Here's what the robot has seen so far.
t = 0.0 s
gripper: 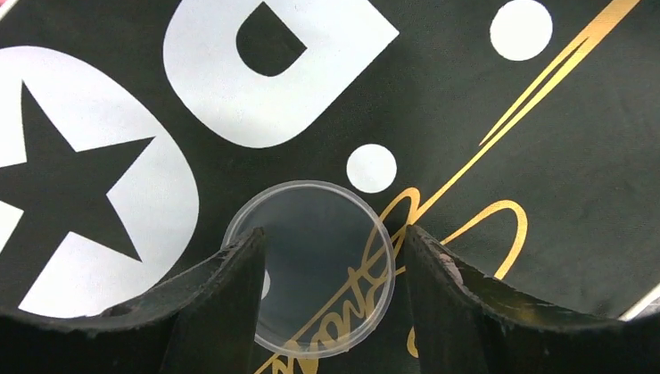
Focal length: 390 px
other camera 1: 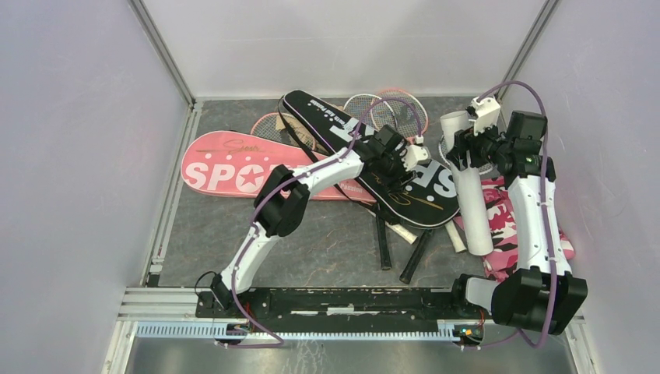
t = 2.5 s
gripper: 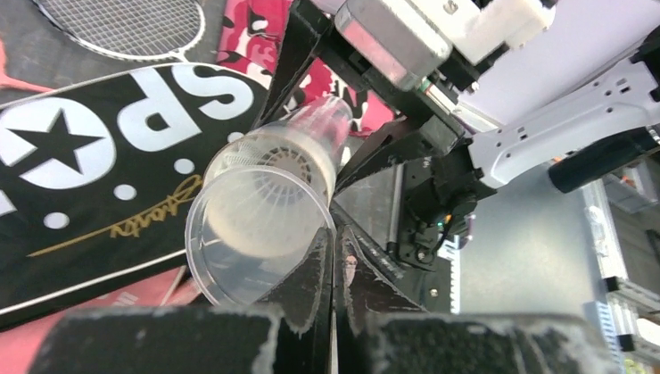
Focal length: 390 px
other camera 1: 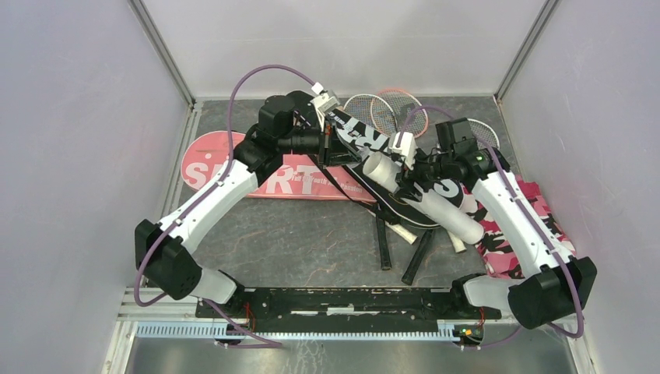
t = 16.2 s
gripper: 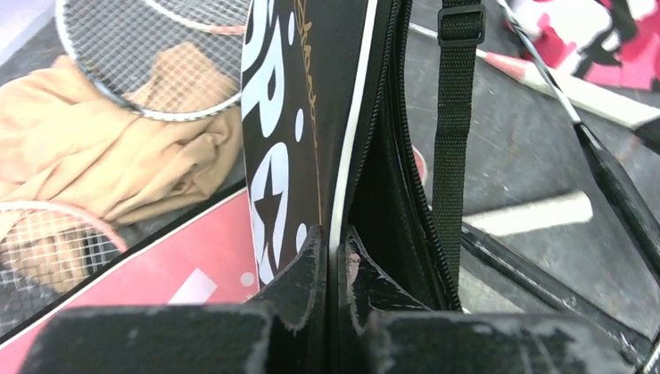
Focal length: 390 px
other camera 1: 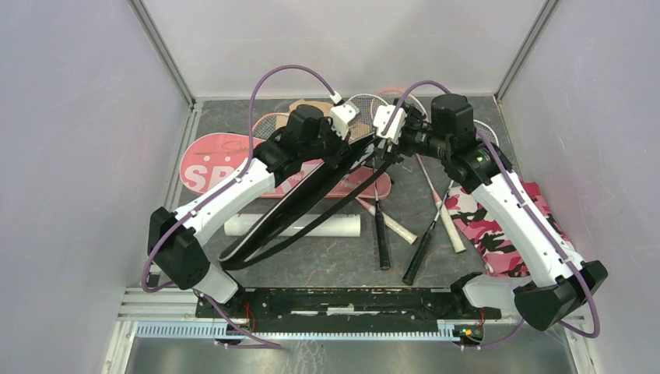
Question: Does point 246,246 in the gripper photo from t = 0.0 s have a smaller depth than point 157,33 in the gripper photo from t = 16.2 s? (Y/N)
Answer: Y

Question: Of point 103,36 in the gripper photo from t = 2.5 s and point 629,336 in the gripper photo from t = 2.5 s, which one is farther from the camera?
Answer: point 629,336 in the gripper photo from t = 2.5 s

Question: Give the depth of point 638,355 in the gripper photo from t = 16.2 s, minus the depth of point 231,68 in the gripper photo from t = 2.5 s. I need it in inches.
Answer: -9.5 inches

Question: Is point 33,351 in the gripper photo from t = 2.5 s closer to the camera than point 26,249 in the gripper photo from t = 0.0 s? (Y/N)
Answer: N

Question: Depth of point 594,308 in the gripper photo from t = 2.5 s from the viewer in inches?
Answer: 27.8 inches

